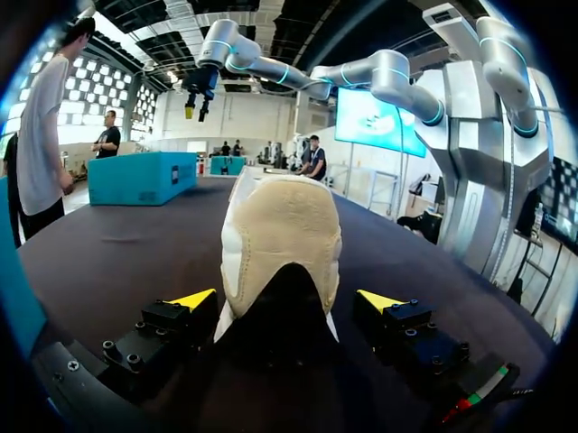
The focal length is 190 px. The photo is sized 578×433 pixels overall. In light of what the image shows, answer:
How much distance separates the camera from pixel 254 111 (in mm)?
5997

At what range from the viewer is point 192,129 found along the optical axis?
560.9cm

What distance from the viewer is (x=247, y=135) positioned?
6.213 meters

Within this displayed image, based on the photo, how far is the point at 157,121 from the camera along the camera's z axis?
509.6 centimetres

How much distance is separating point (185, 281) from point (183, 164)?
516 mm

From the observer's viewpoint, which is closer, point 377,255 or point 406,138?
point 377,255

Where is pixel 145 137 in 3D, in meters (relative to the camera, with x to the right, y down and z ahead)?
(-5.143, -3.032, 5.040)

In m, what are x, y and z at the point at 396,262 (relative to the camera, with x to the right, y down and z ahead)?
(0.176, 0.067, 0.269)

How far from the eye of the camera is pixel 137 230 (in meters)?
0.265

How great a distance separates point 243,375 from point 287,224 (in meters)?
0.103

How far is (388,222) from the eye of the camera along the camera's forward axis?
19.53 inches

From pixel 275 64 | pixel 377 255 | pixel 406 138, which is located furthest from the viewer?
pixel 406 138

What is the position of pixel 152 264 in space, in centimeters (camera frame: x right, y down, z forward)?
(-16.7, 5.4, 18.9)

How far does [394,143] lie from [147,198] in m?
2.018

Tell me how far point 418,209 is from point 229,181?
273.7 cm

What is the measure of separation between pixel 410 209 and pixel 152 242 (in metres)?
3.237

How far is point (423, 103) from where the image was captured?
0.420m

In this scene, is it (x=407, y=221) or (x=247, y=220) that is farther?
(x=407, y=221)

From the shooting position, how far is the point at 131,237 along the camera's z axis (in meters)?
0.238

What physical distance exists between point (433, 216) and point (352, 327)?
8.216 feet

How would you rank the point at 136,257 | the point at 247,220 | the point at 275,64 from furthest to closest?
the point at 275,64 → the point at 136,257 → the point at 247,220

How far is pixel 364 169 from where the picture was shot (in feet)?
10.783

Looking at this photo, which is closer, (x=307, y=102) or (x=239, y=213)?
(x=239, y=213)
